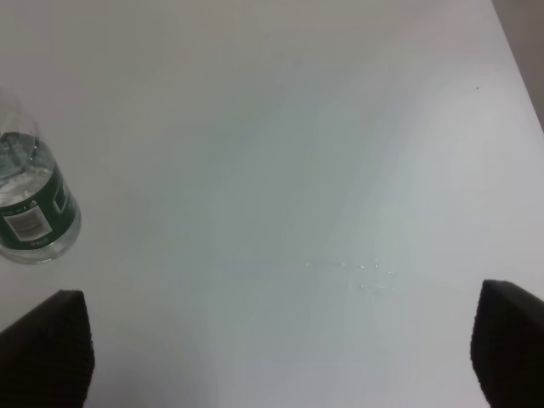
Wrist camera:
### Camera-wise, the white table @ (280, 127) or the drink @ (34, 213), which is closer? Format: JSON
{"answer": "drink"}

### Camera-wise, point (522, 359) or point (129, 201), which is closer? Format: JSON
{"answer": "point (522, 359)"}

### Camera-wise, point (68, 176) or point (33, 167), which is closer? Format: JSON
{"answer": "point (33, 167)"}

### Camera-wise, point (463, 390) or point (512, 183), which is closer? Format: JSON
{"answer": "point (463, 390)"}

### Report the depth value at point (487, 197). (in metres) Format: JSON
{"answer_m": 0.421}

